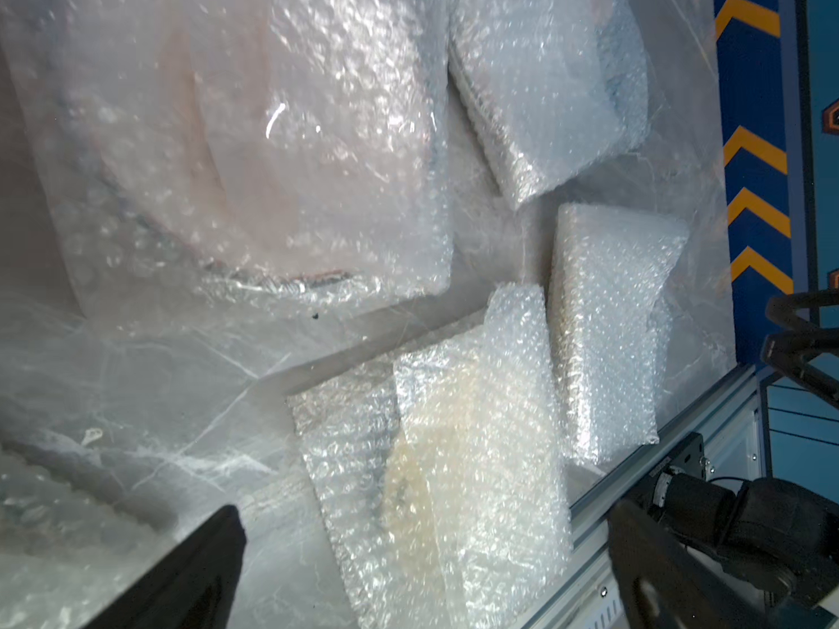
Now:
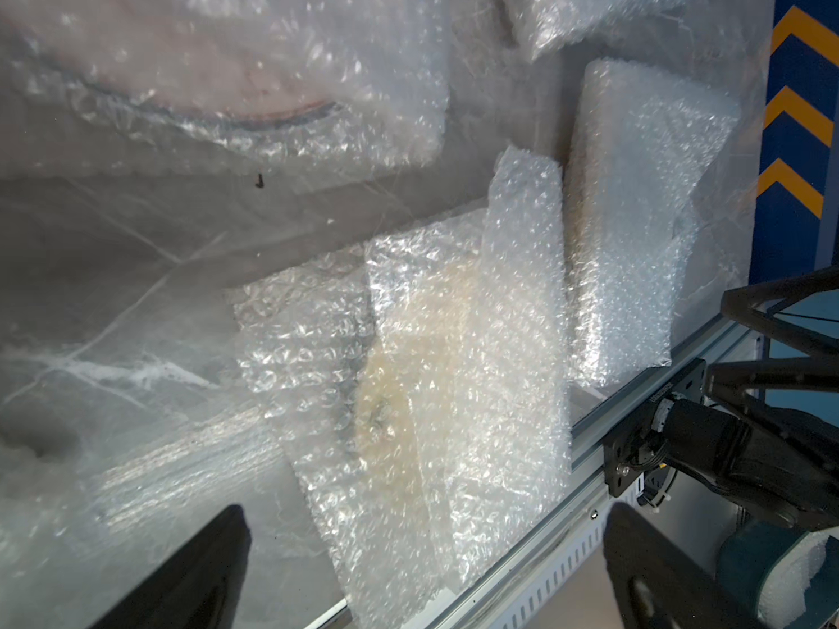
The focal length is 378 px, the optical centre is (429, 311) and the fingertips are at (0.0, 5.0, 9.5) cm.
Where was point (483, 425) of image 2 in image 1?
[489, 503]
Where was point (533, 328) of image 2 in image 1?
[528, 416]
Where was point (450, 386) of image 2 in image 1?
[460, 469]
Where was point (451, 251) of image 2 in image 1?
[458, 360]
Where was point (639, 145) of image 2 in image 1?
[606, 263]
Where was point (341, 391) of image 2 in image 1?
[374, 475]
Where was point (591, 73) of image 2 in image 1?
[563, 212]
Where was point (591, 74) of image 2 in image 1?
[563, 213]
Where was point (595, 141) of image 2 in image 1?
[570, 263]
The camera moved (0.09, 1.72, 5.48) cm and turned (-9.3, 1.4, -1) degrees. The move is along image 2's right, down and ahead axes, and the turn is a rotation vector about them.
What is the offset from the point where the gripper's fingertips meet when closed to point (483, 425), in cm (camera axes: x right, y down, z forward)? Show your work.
In image 1: (489, 503)
Lens distortion: small, but non-square pixels can throw off triangulation
Depth by eye ≈ 20.7 cm
Right of the camera ≈ 2.9 cm
Down from the camera ≈ 5.9 cm
Offset = (right, down, depth) - fingertips = (2.9, 5.9, 20.7) - (0.0, 5.0, 9.5) = (2.9, 0.9, 11.2) cm
If I closed now, would that point be between the fingertips? no
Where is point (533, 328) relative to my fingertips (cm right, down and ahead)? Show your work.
In image 1: (528, 416)
Lens distortion: small, but non-square pixels can throw off triangulation
Depth by eye ≈ 22.1 cm
Right of the camera = (x - centre x) * depth / focal length = (533 - 429) * 22.1 / 378 = 6.1 cm
Down from the camera = (y - centre y) * depth / focal length = (328 - 311) * 22.1 / 378 = 1.0 cm
Offset = (right, down, depth) - fingertips = (6.1, 1.0, 22.1) - (0.0, 5.0, 9.5) = (6.1, -4.0, 12.6) cm
If I closed now, would that point be between the fingertips? no
